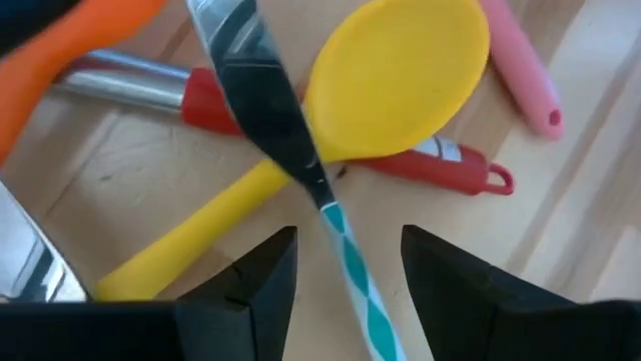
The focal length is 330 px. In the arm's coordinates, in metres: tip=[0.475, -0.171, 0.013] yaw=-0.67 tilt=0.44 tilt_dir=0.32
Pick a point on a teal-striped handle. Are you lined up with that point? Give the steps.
Teal-striped handle: pixel (345, 263)
Going straight down, the gripper lands at: (352, 240)
Offset right in the picture ≈ -0.004 m
Offset up in the picture ≈ -0.007 m
Picture right, in the arm's axes = (cos(yaw), sin(yaw)) = (cos(-0.67), sin(-0.67)) = (0.784, -0.621)
Picture up, in the arm's axes = (-sin(yaw), cos(yaw)) = (0.621, 0.784)
Move = offset right * picture right + offset up * picture up = -0.004 * (0.784, -0.621) + (-0.007) * (0.621, 0.784) = (-0.007, -0.003) m
New position = tip + move = (0.475, -0.171) + (-0.007, -0.003) = (0.468, -0.174) m
Distance to move = sqrt((-0.007)^2 + (-0.003)^2) = 0.008 m
Lined up (within 0.02 m)? 0.008 < 0.02, so yes
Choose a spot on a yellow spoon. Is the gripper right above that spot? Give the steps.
Yellow spoon: pixel (402, 69)
Going straight down, the gripper lands at: (352, 240)
Offset right in the picture ≈ 0.011 m
Offset up in the picture ≈ 0.054 m
Picture right, in the arm's axes = (cos(yaw), sin(yaw)) = (cos(-0.67), sin(-0.67)) = (0.784, -0.621)
Picture up, in the arm's axes = (-sin(yaw), cos(yaw)) = (0.621, 0.784)
Move = offset right * picture right + offset up * picture up = 0.011 * (0.784, -0.621) + 0.054 * (0.621, 0.784) = (0.042, 0.036) m
New position = tip + move = (0.475, -0.171) + (0.042, 0.036) = (0.517, -0.135) m
Distance to move = sqrt(0.042^2 + 0.036^2) = 0.055 m
Lined up (within 0.02 m)? 0.055 >= 0.02, so no
